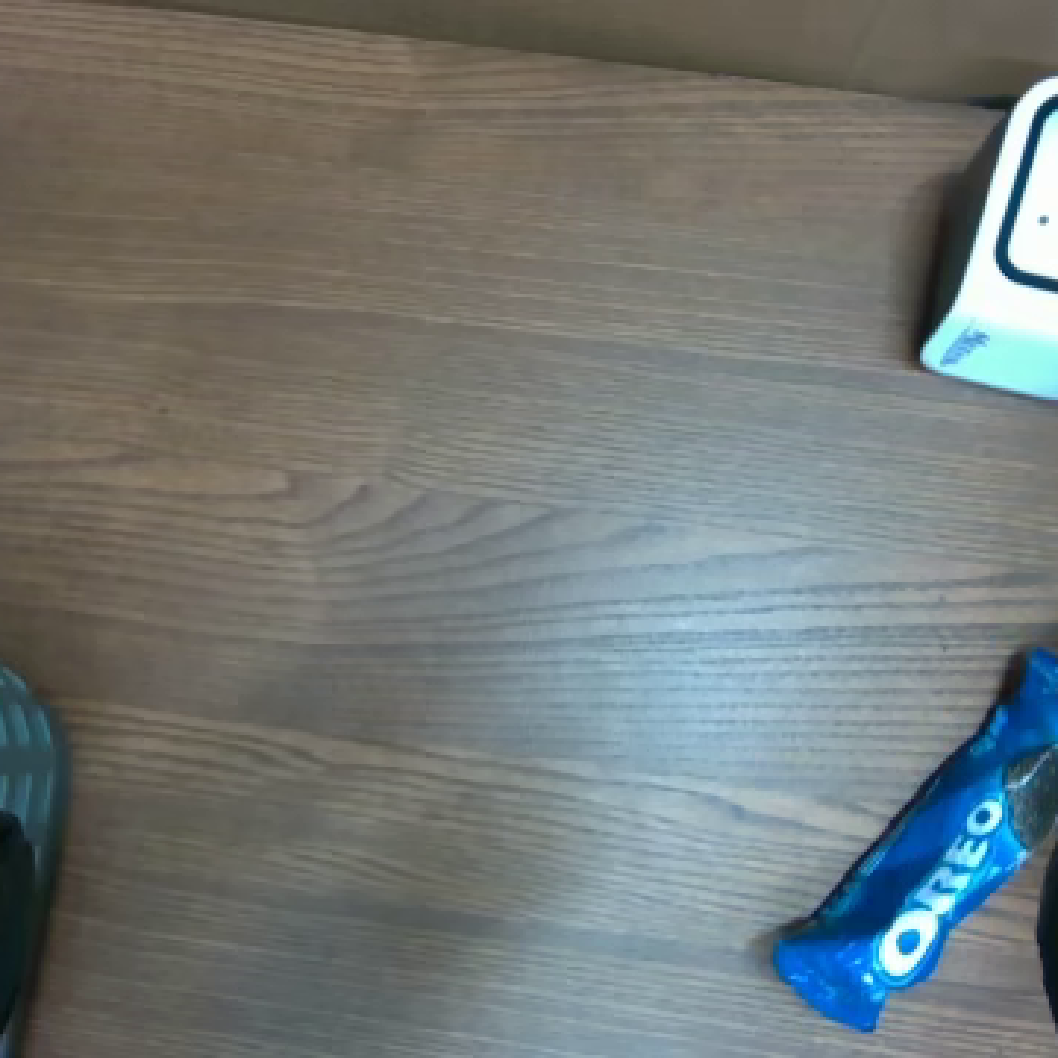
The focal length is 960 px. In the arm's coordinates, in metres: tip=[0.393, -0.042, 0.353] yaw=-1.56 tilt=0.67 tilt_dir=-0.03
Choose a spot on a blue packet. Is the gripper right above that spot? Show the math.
Blue packet: at (856, 953)
Spot straight below the gripper: (497, 769)
Gap right in the image ~ 0.152 m
Gap up in the image ~ -0.073 m
Image right, in the arm's axes = (cos(yaw), sin(yaw)) = (cos(-1.56), sin(-1.56)) = (0.011, -1.000)
Image up, in the arm's axes = (-sin(yaw), cos(yaw)) = (1.000, 0.011)
Move = gap right * image right + gap up * image up = 0.152 * (0.011, -1.000) + (-0.073) * (1.000, 0.011) = (-0.071, -0.153) m
Target = tip + move = (0.393, -0.042) + (-0.071, -0.153) = (0.322, -0.195) m
Distance to move = sqrt((-0.071)**2 + (-0.153)**2) = 0.169 m
Lined up (within 0.02 m)? 0.169 >= 0.02, so no
